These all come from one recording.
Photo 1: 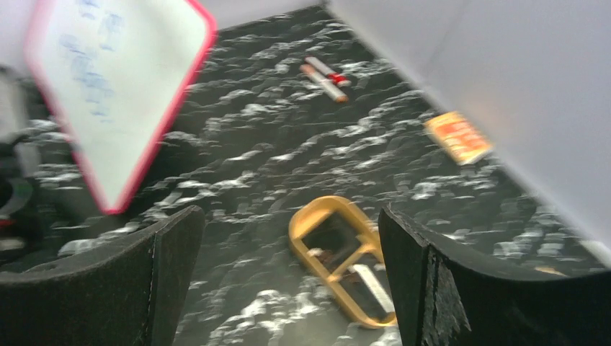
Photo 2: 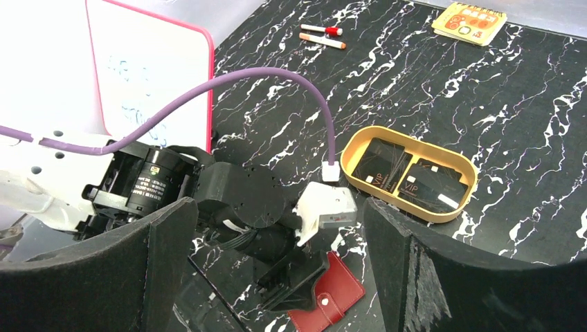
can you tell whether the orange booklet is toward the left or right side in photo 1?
right

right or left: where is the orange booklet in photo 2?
right

